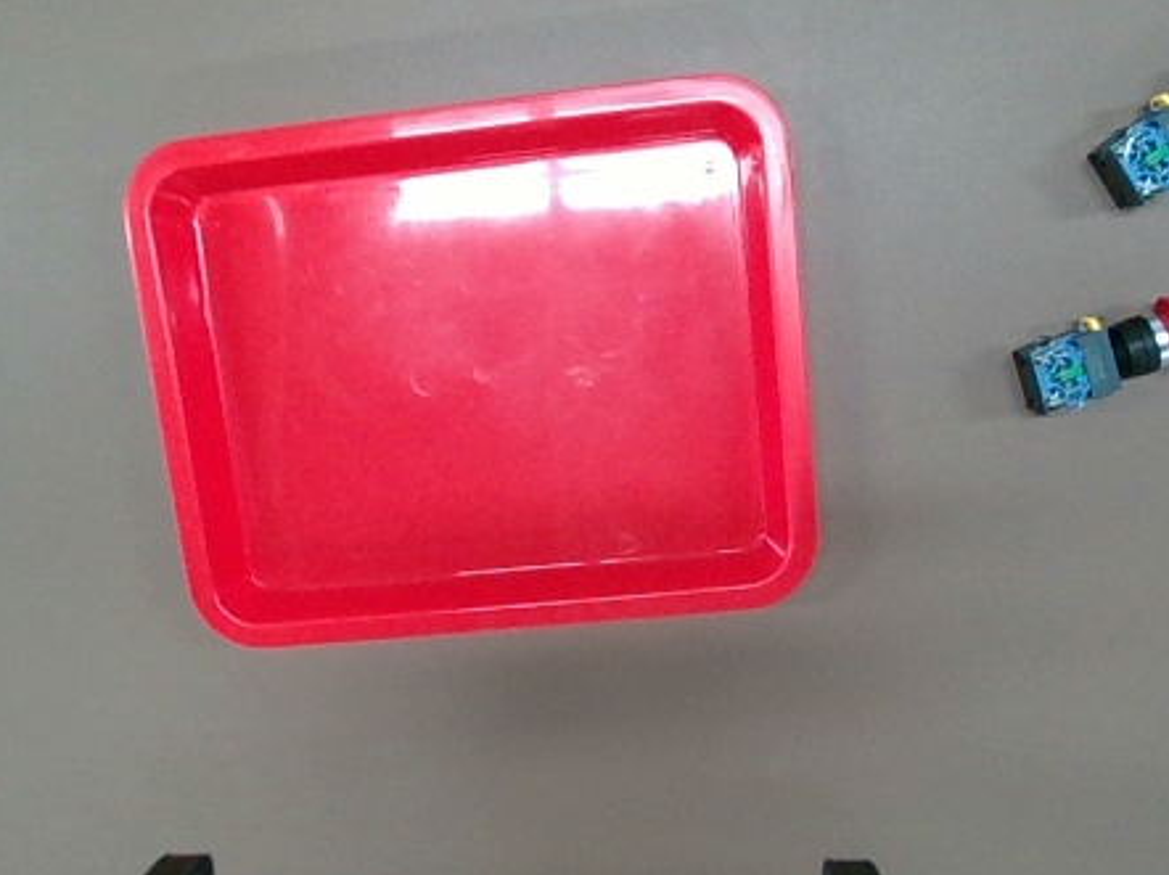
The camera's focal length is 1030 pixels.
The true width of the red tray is 13 inches.
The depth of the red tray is 21 inches.
